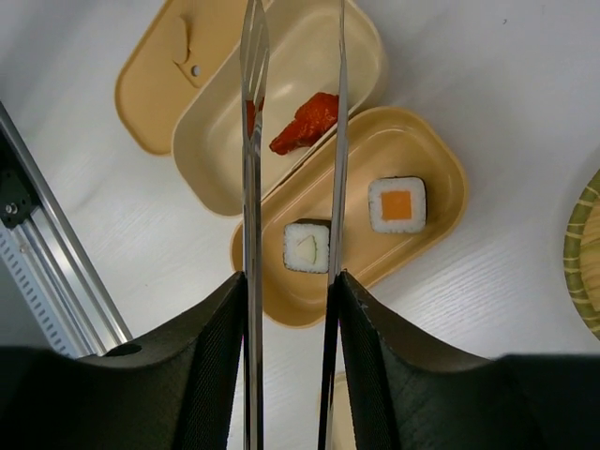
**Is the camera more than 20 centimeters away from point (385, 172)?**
yes

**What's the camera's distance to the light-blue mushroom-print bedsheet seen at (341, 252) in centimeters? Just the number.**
not in this picture

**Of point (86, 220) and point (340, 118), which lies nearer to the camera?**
point (340, 118)

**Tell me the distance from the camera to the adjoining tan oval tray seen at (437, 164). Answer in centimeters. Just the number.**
27.0

